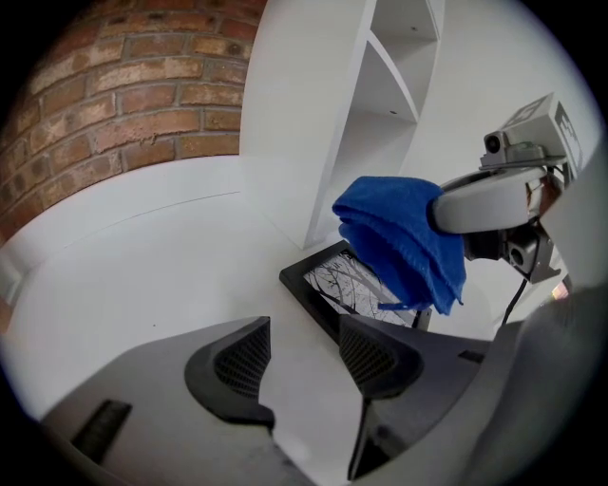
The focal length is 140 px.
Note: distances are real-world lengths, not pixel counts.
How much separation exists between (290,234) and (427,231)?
15.6 centimetres

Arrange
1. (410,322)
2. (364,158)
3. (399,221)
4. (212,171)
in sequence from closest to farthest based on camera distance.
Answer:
(399,221) → (410,322) → (212,171) → (364,158)

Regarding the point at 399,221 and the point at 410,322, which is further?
the point at 410,322

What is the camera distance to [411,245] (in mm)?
75

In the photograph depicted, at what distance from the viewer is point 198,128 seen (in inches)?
8.66

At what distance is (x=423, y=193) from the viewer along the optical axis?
0.079m

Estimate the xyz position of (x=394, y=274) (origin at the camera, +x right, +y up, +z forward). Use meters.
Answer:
(0.063, -0.023, 0.090)

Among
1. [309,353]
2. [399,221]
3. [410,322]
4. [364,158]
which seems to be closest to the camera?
[399,221]

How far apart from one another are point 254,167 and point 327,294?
0.743 ft

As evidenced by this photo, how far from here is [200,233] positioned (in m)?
0.171

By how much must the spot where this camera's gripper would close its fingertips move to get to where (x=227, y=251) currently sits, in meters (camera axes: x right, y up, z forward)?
(-0.100, 0.043, 0.050)

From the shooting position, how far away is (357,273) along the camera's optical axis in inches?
6.38

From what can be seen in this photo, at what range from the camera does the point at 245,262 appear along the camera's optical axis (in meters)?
0.153

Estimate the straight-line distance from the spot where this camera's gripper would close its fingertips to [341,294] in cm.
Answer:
3.9

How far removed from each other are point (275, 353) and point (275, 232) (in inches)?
6.03

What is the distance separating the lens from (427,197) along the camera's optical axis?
0.077 m

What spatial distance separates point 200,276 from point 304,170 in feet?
0.510

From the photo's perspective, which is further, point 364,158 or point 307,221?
point 364,158

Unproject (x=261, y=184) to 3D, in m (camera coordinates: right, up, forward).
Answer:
(-0.068, 0.092, 0.215)

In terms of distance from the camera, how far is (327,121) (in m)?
0.106

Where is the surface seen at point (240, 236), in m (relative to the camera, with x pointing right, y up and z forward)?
(-0.085, 0.007, 0.184)

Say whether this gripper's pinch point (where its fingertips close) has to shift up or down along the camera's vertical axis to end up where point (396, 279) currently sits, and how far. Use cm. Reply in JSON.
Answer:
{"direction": "up", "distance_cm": 2.7}

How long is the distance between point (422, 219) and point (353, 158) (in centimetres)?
34.3

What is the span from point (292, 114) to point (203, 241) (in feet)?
0.614

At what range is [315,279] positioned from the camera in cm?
14.4

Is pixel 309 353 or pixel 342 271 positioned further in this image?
pixel 342 271

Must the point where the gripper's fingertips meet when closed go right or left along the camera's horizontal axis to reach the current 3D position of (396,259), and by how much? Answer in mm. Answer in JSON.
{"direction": "right", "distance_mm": 53}
